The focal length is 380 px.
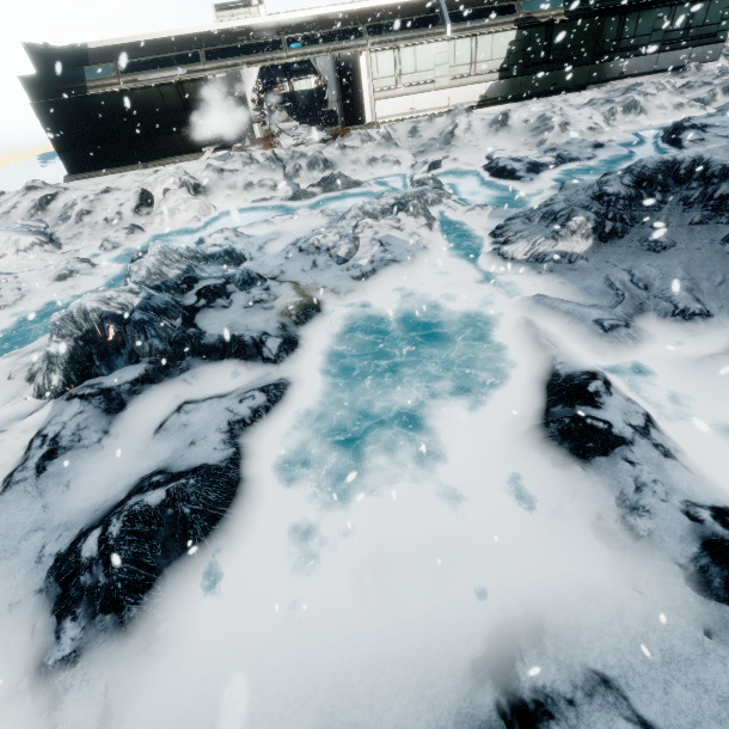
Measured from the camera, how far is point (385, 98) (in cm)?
1795

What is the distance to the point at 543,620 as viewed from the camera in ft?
9.94

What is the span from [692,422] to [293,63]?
27725 millimetres

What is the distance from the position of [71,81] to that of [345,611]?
74.1ft

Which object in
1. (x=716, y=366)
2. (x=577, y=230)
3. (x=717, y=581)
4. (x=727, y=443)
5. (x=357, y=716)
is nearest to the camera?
(x=357, y=716)

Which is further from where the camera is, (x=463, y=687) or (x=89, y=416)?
(x=89, y=416)

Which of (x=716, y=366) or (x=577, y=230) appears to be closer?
(x=716, y=366)

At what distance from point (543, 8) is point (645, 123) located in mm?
7579

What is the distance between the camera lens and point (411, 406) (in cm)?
531

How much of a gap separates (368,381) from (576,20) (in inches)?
867

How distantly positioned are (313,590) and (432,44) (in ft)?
70.6

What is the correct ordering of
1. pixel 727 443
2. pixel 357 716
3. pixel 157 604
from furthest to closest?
pixel 727 443 > pixel 157 604 > pixel 357 716

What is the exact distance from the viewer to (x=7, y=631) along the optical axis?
344 cm

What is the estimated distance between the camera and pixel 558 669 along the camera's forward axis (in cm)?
272

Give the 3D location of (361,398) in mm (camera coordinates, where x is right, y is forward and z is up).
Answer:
(-45, 5592, -500)

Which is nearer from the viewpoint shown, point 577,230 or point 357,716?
point 357,716

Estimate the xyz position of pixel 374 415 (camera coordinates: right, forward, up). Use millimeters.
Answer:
(140, 5299, -706)

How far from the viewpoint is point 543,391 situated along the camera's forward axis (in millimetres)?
4838

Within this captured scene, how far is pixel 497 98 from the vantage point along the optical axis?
18.8 m

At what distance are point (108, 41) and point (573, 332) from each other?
77.0 feet

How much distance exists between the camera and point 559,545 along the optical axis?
11.6 ft

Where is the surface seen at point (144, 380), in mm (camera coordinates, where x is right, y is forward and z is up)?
(-3406, 5894, -251)

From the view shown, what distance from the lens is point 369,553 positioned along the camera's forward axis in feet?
12.1
